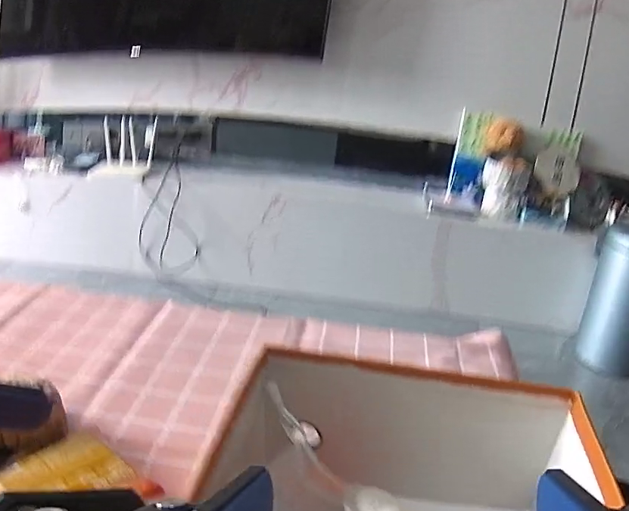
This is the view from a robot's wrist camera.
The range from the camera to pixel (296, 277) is 1.70 meters.
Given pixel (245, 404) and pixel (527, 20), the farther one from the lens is pixel (527, 20).
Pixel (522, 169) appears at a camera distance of 1.60 meters.
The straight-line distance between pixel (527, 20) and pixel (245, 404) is 1.67 meters.
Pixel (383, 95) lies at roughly 1.74 meters from the camera.
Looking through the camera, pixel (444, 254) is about 1.61 meters away.
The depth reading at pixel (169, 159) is 1.85 meters.
